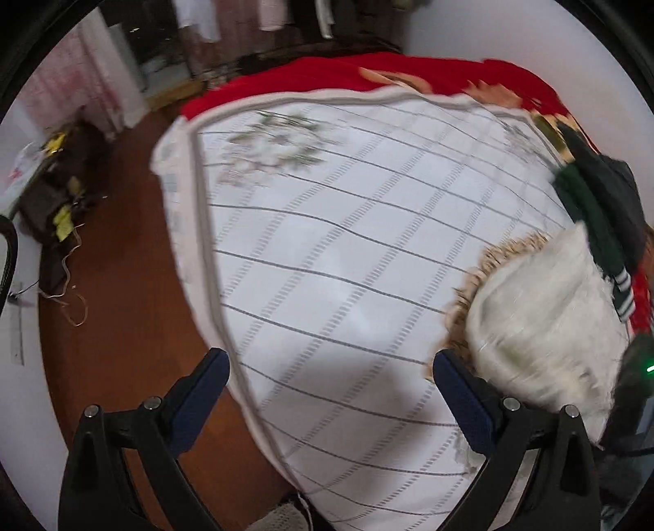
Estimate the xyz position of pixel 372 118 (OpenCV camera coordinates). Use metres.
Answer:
(0.058, -0.192, 0.264)

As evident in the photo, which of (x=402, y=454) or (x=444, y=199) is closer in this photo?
(x=402, y=454)

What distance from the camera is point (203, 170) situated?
23.9cm

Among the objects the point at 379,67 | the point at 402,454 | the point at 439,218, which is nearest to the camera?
the point at 402,454

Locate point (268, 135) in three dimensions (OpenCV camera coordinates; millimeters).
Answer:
(-65, -157, 249)

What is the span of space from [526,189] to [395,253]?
255 millimetres

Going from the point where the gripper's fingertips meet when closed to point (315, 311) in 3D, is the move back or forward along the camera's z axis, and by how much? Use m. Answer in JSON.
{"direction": "forward", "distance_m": 0.054}

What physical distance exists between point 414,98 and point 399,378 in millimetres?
376

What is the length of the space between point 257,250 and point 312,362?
3.95 inches

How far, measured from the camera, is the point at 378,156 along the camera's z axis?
23.7 cm

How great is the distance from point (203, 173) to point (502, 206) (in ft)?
1.13

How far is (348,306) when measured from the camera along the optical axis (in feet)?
0.60

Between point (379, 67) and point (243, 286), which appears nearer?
point (243, 286)

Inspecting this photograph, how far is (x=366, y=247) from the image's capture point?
198 millimetres

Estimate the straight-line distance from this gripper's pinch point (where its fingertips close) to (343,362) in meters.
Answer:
0.05

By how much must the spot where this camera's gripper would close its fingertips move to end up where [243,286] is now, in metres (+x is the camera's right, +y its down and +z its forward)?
(-0.065, -0.025, 0.062)

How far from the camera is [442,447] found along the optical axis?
5.84 inches

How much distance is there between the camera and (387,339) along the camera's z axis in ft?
0.58

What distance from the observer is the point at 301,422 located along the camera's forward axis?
16.3 centimetres

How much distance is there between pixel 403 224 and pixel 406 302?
0.231 feet

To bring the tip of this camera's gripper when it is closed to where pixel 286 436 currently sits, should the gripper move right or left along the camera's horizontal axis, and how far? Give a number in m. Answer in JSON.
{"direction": "left", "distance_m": 0.030}

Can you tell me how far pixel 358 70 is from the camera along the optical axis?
325 mm

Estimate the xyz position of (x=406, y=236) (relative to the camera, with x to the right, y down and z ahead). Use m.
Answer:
(0.069, -0.031, 0.205)

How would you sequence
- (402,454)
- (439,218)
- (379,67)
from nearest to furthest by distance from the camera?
(402,454) → (439,218) → (379,67)

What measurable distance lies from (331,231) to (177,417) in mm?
171

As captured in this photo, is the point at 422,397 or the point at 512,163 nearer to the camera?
the point at 422,397

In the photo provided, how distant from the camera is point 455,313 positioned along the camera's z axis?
0.19m
